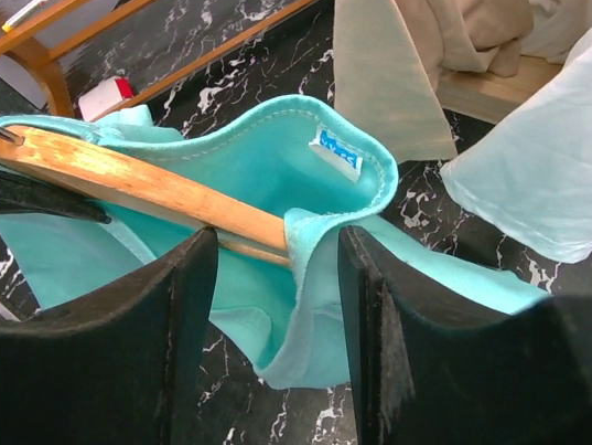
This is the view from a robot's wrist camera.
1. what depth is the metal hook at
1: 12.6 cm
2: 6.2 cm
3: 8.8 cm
1: 12.6 cm
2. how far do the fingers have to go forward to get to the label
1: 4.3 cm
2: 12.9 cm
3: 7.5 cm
1: 4.3 cm
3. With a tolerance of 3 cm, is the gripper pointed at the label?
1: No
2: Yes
2: Yes
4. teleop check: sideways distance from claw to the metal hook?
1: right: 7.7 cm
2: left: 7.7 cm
2: left: 7.7 cm
